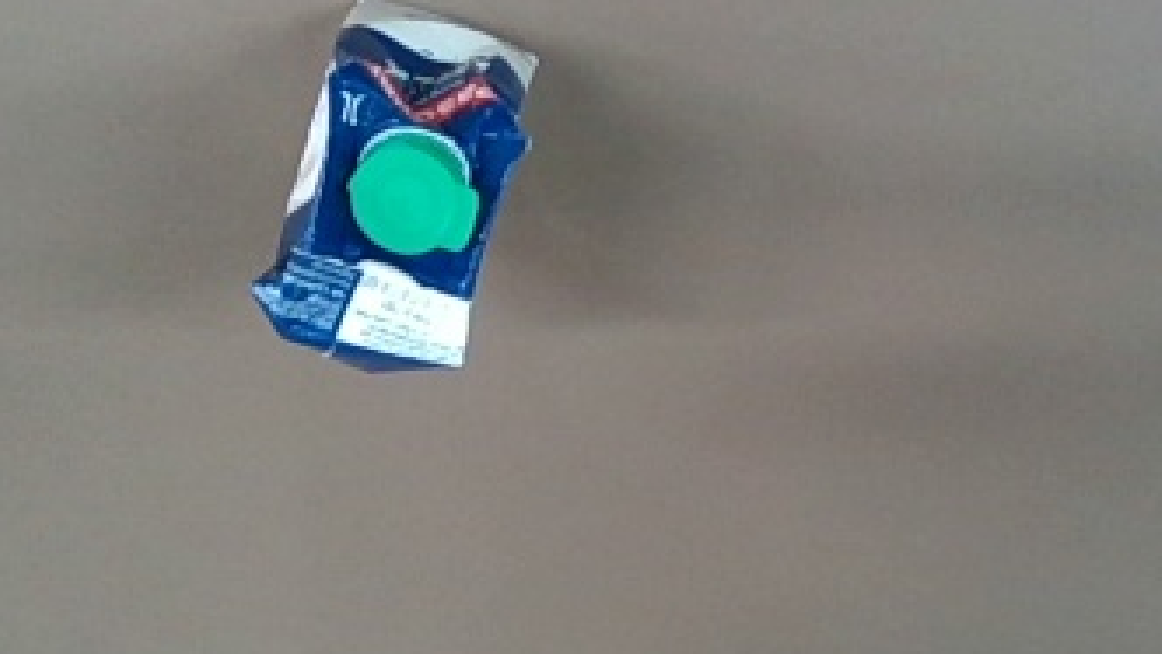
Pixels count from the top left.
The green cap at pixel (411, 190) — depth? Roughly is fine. approximately 36 cm
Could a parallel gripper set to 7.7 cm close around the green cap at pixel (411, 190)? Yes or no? yes
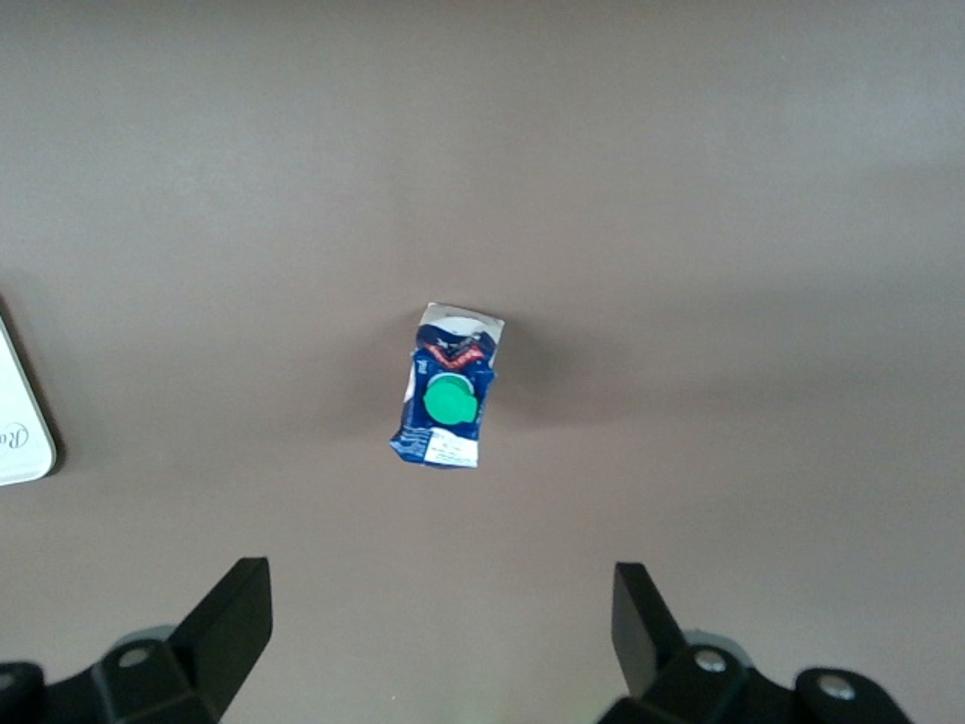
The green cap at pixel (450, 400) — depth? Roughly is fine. approximately 38 cm
